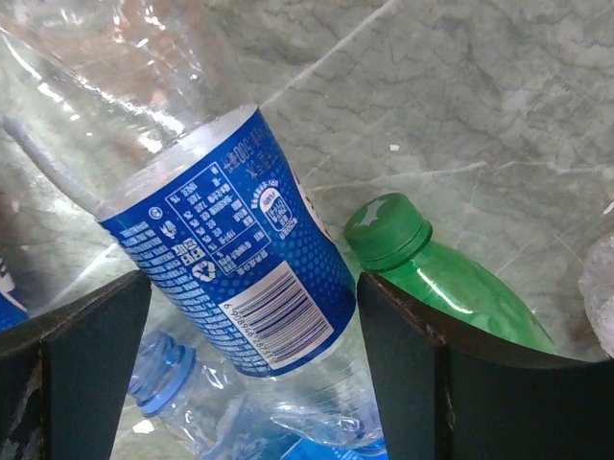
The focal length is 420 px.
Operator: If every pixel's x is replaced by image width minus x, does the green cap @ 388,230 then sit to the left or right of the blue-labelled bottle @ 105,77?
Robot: Left
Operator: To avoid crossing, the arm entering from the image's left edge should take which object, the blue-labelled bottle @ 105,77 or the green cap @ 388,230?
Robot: The blue-labelled bottle
